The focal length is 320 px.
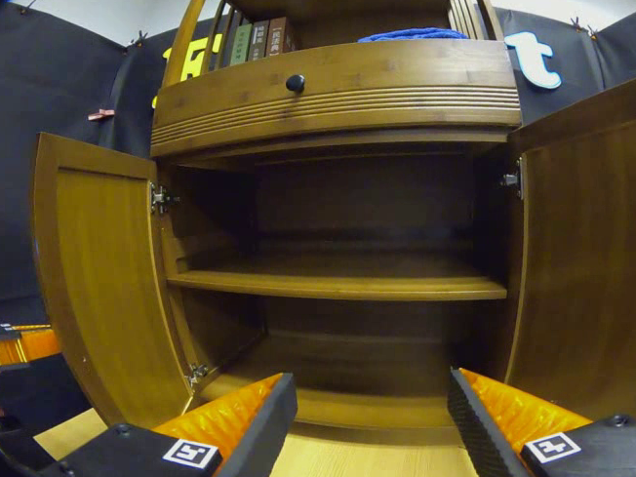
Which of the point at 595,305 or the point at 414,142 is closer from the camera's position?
the point at 595,305

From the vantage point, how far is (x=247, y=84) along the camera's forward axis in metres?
0.383

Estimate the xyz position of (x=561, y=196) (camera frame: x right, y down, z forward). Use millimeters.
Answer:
(228, -46, 228)

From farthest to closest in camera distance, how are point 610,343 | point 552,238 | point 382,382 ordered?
point 382,382
point 552,238
point 610,343

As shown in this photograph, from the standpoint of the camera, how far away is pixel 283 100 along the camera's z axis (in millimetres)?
371

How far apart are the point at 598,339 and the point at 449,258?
400mm

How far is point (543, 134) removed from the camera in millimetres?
240

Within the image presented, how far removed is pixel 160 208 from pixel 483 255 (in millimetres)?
567

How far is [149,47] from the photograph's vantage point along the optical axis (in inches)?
33.03

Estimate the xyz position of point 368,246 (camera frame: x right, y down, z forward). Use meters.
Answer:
(0.114, 0.020, 0.703)

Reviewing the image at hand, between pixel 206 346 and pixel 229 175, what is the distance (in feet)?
1.346

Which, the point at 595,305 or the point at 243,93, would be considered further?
the point at 243,93

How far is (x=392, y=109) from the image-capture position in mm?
336

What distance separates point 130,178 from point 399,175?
54.6 cm

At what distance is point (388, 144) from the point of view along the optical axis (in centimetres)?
38.4

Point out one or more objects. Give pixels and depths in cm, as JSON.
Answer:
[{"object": "shoe cabinet", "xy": [345, 111], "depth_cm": 35.2}]

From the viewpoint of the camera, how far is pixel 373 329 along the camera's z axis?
75.6cm

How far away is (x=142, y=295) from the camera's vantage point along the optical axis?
0.423 m
